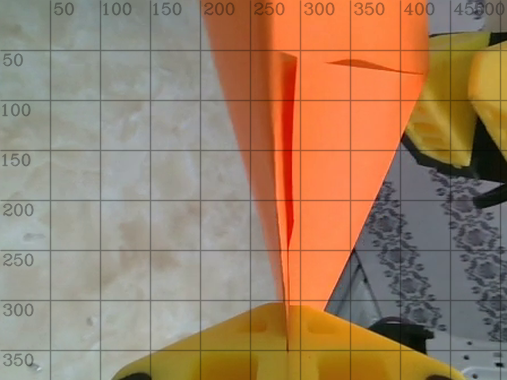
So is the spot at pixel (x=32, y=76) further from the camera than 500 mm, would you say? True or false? False
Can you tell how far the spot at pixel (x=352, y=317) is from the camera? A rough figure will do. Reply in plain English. It's 700 mm away.
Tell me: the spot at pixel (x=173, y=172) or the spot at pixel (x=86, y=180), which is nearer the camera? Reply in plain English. It looks like the spot at pixel (x=86, y=180) is nearer.
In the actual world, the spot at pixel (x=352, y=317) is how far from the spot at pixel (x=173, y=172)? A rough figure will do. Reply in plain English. Around 412 mm, point to point.
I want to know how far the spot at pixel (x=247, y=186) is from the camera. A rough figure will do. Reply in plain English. Depth: 547 mm.
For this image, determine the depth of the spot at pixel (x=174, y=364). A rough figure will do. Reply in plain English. Estimated at 69 mm.
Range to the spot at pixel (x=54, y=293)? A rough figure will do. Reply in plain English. That's 304 mm.
